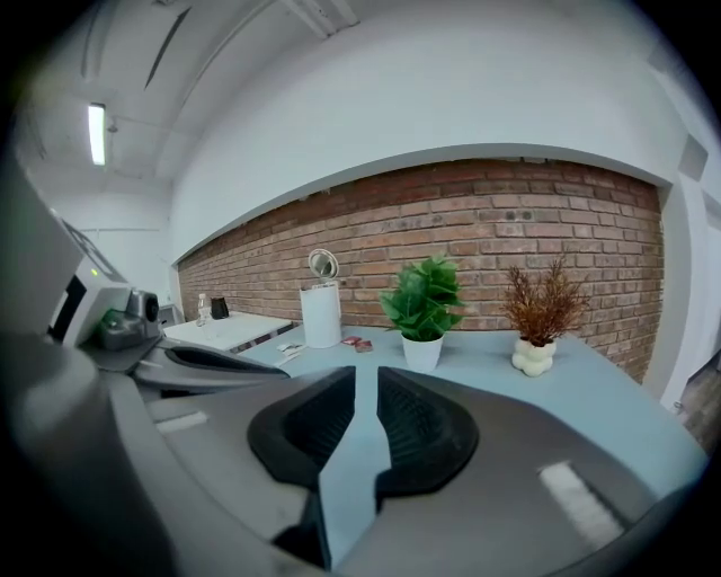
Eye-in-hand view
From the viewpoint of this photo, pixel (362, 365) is 44.7 centimeters away.
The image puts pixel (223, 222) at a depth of 95.7 centimeters.
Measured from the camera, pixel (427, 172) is 57.3 centimeters away.
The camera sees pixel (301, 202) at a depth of 82.0 centimeters.
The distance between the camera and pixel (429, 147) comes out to 44.6 centimeters.
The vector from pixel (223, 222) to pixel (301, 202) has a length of 66.3 centimeters.
